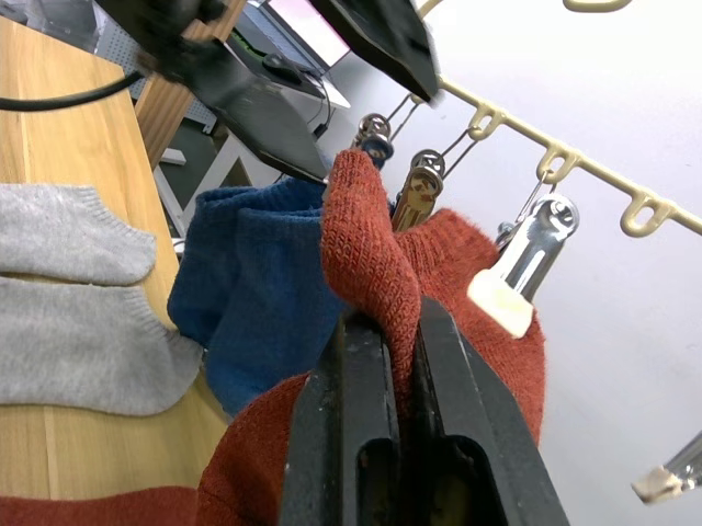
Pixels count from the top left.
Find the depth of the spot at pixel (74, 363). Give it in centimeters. 23.4 cm.
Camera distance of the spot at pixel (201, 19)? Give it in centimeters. 14.8 cm.
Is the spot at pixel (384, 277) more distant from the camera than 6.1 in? No.
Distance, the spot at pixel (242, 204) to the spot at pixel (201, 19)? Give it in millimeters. 83 mm.
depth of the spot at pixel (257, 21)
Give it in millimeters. 1108 mm.
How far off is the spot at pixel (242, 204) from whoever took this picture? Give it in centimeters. 20.8 cm.
